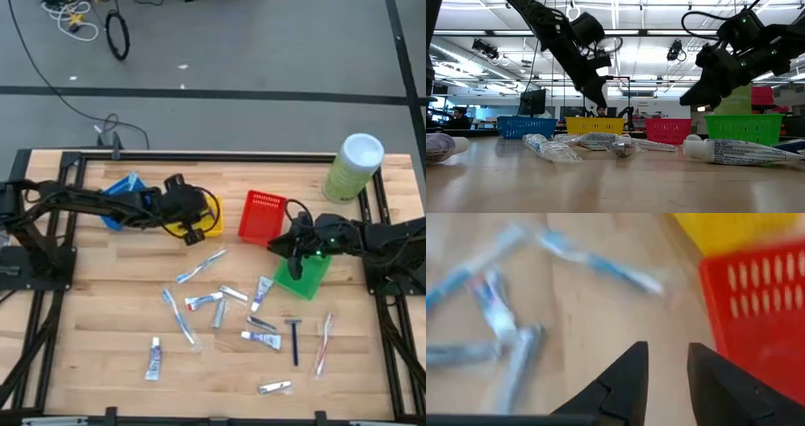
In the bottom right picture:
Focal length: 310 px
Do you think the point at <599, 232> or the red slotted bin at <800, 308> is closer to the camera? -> red slotted bin at <800, 308>
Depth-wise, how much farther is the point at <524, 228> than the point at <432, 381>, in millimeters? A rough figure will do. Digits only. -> 108
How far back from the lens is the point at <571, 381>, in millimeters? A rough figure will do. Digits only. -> 224
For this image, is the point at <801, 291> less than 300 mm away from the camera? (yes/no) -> Yes.
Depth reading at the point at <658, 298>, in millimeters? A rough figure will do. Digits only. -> 246
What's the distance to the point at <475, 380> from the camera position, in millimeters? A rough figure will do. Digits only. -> 251
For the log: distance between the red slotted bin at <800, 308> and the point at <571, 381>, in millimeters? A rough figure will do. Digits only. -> 163
